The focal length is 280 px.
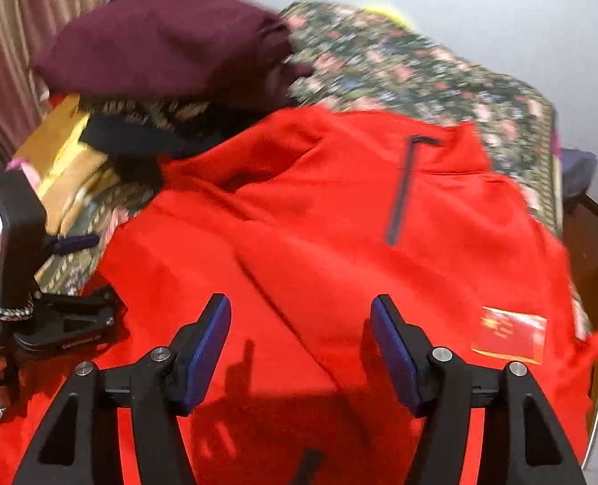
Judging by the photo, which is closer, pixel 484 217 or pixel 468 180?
pixel 484 217

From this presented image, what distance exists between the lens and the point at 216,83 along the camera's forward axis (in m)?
0.185

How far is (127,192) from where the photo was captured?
1.127 feet

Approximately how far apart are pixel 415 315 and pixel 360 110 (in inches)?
9.63

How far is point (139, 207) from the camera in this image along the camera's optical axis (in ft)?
1.061

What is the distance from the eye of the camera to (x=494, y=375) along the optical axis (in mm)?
62

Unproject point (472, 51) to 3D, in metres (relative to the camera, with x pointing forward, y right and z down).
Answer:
(0.827, 0.788, -0.858)

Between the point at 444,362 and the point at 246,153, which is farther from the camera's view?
the point at 246,153

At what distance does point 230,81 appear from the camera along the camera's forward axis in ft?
0.629

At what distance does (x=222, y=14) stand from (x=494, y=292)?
1.035 ft

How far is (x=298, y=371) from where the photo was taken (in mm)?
151

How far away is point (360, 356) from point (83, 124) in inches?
21.57

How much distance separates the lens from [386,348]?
0.299 ft

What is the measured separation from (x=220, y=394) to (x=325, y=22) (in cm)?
65.3

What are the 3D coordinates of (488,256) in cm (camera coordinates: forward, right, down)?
(18.0, 15.0, 1.3)

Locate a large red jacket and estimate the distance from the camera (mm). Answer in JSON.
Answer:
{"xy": [329, 222], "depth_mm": 230}

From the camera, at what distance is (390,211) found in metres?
0.225

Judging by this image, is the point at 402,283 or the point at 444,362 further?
the point at 402,283

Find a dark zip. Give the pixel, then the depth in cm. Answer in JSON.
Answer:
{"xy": [400, 191], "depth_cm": 23.0}

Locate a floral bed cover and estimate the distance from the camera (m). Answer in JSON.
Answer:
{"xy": [419, 70], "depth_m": 0.449}
